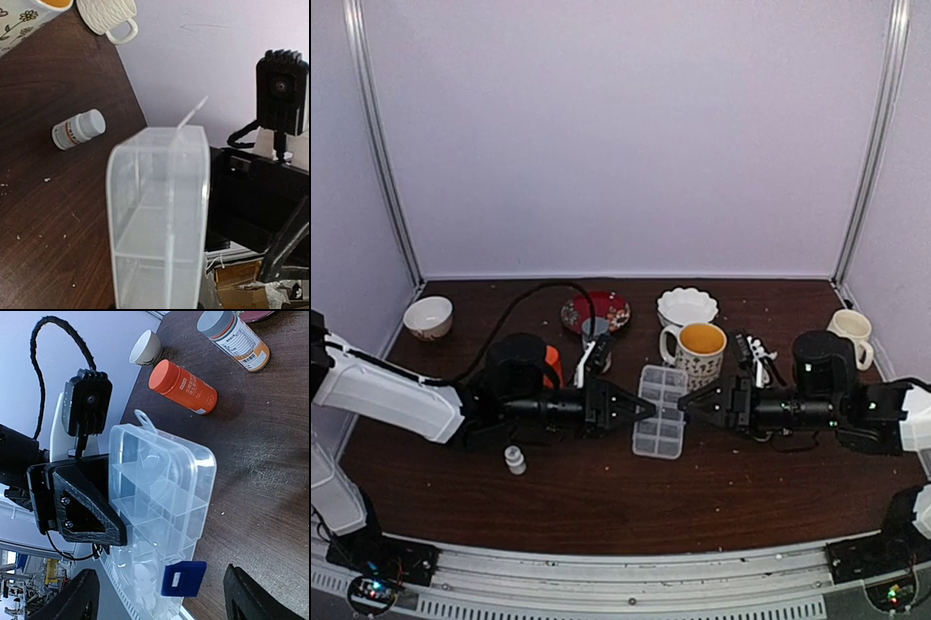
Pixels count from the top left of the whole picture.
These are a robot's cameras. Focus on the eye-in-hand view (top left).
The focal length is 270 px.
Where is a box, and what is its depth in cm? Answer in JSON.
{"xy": [156, 216], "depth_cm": 5.9}
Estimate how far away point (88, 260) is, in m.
0.306
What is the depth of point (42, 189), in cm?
26.9
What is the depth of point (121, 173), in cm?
6.0
